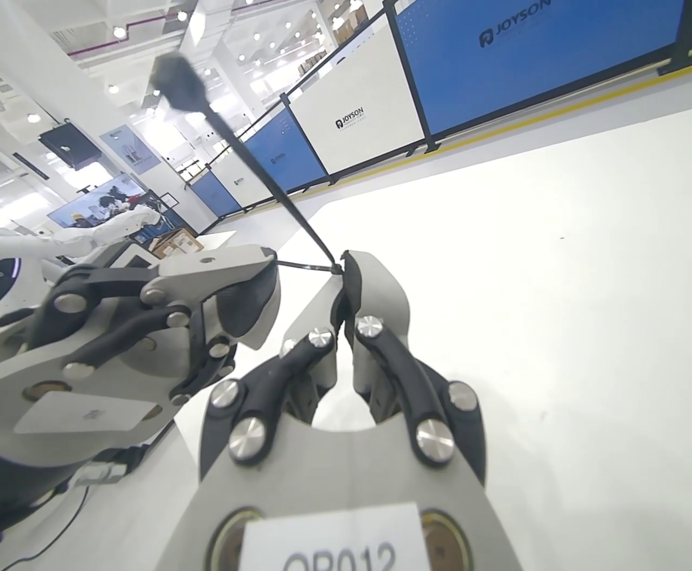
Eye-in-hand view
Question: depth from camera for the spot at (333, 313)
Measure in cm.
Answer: 10.2 centimeters

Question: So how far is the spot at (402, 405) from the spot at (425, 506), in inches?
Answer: 0.8 inches

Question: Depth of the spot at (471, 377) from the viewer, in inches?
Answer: 7.9 inches

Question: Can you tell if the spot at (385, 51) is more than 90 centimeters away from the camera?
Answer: yes

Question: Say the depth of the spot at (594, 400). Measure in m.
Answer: 0.156 meters

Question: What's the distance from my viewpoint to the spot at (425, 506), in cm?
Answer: 5.0 centimeters

